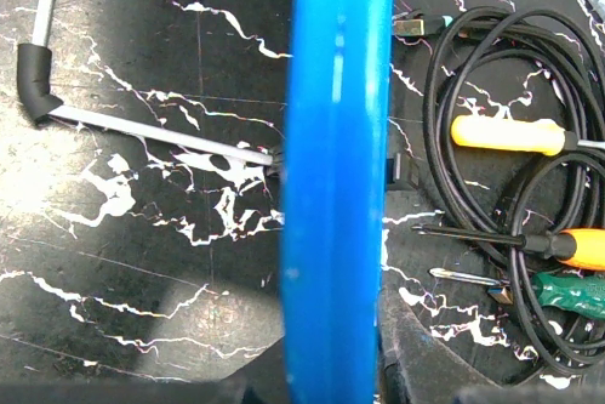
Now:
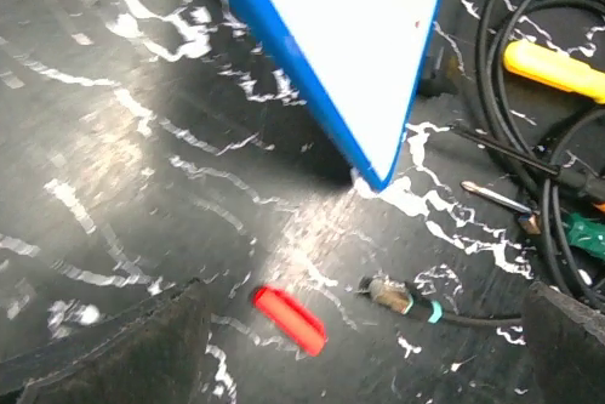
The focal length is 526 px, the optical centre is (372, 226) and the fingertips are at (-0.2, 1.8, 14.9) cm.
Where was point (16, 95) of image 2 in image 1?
out of view
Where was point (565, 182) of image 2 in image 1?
[531, 249]
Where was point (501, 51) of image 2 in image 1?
[447, 124]
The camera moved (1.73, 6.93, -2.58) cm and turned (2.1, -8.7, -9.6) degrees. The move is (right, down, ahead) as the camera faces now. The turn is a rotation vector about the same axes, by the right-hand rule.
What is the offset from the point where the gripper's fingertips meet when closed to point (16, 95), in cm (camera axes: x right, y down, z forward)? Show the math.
Same point in image 1: out of view, so can't triangulate
Estimated depth ≈ 21.9 cm
Right of the camera ≈ -15.1 cm
Down from the camera ≈ -5.5 cm
From the fingertips = (right, down, depth) − fingertips = (-15.1, -5.5, 21.9) − (-0.2, 1.8, 14.9) = (-14.9, -7.3, 7.0) cm
Between the fingers? no
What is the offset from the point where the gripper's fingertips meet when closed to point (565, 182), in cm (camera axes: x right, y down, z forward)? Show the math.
Same point in image 1: (531, 249)
Lens distortion: small
Corrected for the turn = (531, 249) rotated by (-2.1, 8.7, 9.6) degrees = (615, 305)
Disparity in y = 305 − 182 = 123 px
Pixels from centre = 305 − 226 = 79 px
Depth = (focal length × move down − pixels from centre × move ahead) / disparity = (526 × 6.93 − 79 × (-2.58)) / 123 = (3645.18 − (-203.82)) / 123 = 3849 / 123 = 31.3 cm
Right of the camera = (x − centre x) × depth / focal length = (565 − 372) × 31.3 / 526 = 11.5 cm
Down from the camera = (y − centre y) × depth / focal length = (182 − 226) × 31.3 / 526 = -2.6 cm
From the fingertips = (right, down, depth) − fingertips = (11.5, -2.6, 31.3) − (-0.2, 1.8, 14.9) = (11.7, -4.4, 16.4) cm
Between the fingers? no
